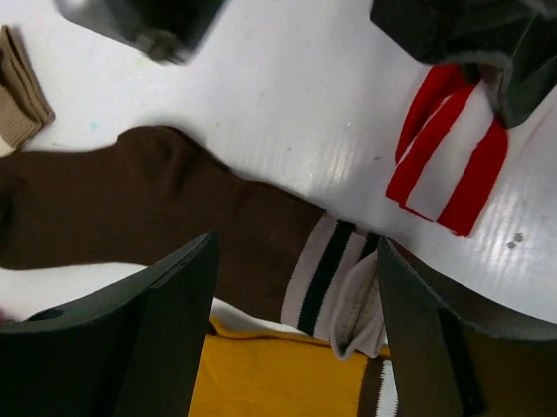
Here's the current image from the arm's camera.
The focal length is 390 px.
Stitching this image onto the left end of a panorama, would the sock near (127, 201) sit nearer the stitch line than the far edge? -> No.
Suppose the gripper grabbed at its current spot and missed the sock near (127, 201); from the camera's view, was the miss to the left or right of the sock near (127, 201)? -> Right.
